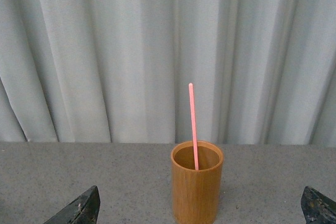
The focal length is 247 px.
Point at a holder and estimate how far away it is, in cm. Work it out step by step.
Position in the image: (195, 190)
Opposite edges: (172, 186), (219, 184)
Size in the image = √((219 − 172)² + (186 − 184)²) = 47 px
Physical size ≈ 7.4 cm
Distance from the camera = focal length × physical size / size in the image = 247 × 7.4 / 47 = 38.9 cm
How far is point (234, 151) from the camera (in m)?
0.620
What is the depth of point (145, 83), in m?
0.559
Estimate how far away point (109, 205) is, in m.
0.465
